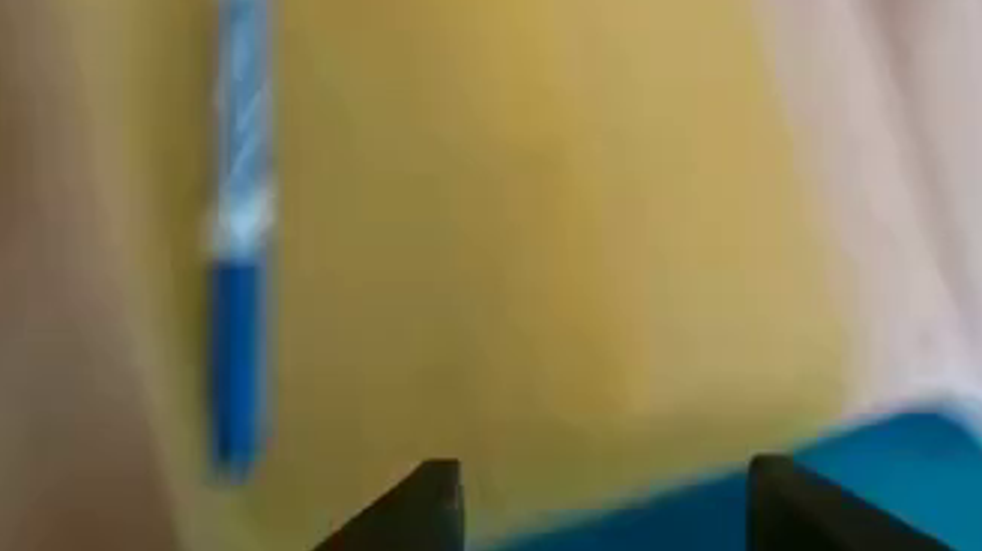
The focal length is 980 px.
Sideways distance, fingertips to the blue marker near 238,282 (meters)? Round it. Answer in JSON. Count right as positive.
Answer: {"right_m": -0.07}
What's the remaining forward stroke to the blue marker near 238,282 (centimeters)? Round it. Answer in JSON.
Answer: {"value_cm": 11}
